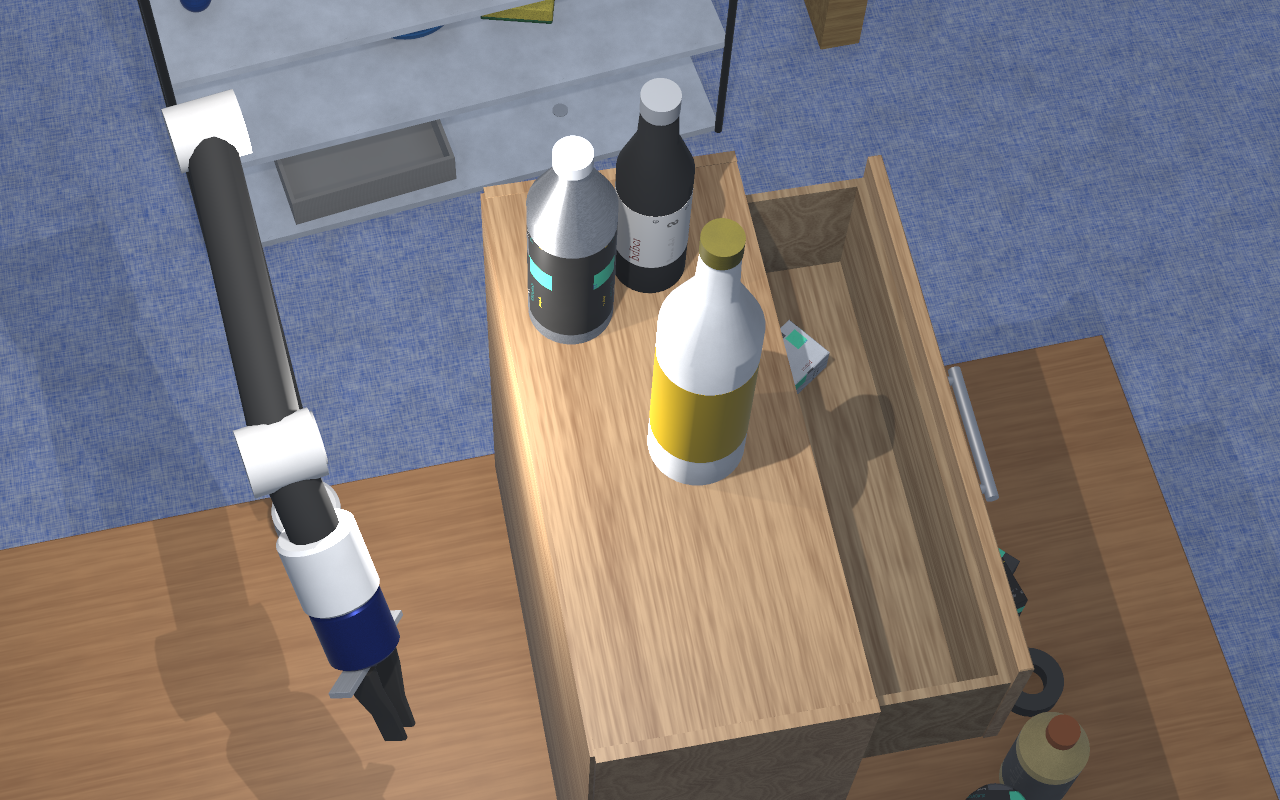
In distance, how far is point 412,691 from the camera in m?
2.13

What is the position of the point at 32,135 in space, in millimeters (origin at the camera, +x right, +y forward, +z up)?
(-934, 3326, 407)

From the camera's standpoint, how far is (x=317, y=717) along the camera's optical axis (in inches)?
83.15

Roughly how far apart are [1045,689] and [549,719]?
503 millimetres

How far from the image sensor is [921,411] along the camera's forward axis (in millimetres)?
1756

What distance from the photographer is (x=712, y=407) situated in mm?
1552

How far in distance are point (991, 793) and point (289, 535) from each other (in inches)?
29.14

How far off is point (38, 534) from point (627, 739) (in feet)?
5.48

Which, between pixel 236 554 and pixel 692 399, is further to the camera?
pixel 236 554

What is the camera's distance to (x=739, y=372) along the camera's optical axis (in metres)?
1.52

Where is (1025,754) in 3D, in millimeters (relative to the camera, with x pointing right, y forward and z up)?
(358, 2010, -329)

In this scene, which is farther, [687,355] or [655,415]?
[655,415]

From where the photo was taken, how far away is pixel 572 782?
180.8 cm

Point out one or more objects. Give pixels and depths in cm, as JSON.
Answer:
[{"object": "bottle", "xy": [1046, 757], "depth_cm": 199.5}]

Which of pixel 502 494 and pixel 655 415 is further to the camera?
pixel 502 494

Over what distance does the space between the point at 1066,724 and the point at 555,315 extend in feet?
2.15

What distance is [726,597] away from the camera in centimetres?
162.6

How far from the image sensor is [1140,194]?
334.9cm
